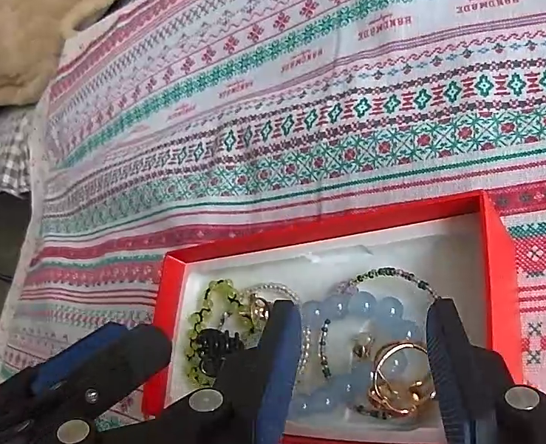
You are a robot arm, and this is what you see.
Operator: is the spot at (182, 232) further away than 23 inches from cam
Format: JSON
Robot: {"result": false}
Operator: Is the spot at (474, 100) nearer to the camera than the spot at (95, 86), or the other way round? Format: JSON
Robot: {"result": "spot at (474, 100)"}
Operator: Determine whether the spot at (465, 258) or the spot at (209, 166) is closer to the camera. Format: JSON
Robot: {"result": "spot at (465, 258)"}
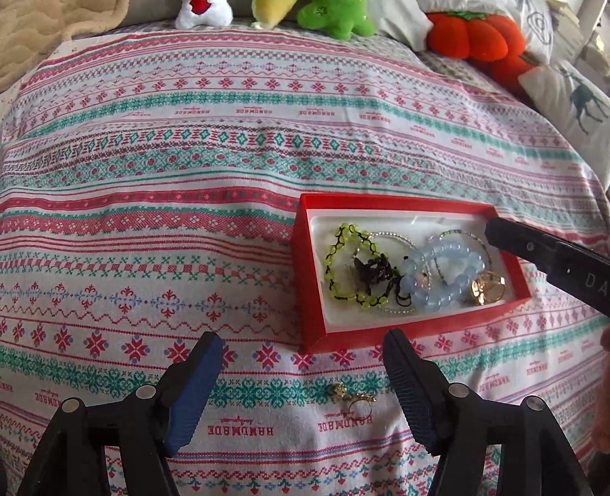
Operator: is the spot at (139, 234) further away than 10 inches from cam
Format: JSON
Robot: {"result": false}
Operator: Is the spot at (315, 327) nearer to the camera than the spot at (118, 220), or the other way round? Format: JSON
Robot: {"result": "spot at (315, 327)"}
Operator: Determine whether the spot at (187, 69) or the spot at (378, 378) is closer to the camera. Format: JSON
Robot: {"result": "spot at (378, 378)"}
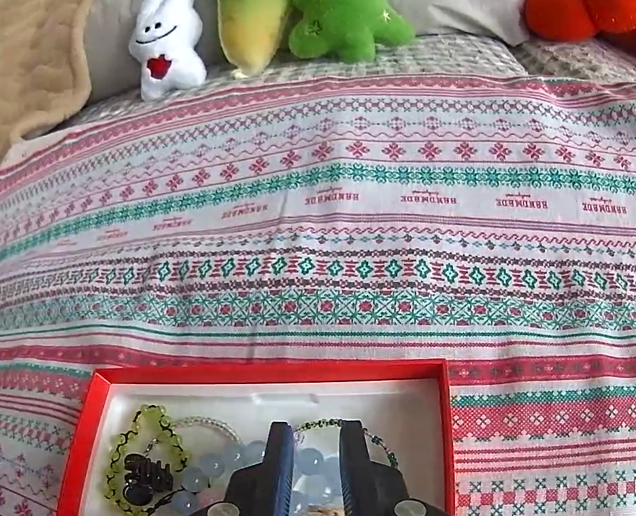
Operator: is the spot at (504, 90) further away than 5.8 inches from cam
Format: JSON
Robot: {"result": true}
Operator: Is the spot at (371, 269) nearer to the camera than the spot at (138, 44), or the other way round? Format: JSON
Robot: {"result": "spot at (371, 269)"}
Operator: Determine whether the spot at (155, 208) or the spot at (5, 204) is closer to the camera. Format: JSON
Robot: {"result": "spot at (155, 208)"}
